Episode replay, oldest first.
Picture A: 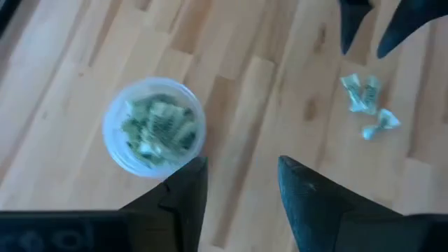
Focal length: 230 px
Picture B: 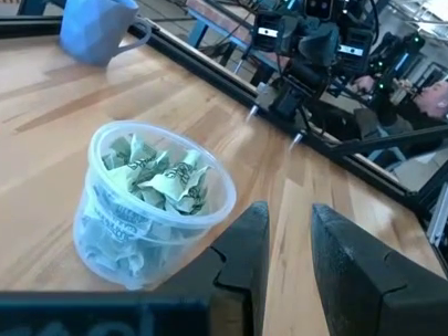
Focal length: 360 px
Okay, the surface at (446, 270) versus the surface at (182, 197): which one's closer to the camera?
The surface at (182, 197)
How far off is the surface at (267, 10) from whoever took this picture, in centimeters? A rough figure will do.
56 cm
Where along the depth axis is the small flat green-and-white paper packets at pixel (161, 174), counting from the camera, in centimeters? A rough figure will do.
24 cm
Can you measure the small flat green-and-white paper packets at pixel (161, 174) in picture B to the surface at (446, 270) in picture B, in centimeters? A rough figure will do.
59 cm
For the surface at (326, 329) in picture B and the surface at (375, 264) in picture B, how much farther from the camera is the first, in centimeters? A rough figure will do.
26 cm
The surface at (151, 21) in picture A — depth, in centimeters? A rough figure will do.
35 cm
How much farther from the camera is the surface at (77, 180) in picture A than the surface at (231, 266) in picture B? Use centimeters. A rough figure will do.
24 cm
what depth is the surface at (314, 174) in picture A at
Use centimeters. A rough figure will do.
8 cm
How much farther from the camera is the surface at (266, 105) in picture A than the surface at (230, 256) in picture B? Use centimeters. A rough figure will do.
27 cm
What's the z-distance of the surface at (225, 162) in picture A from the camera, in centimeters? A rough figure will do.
32 cm
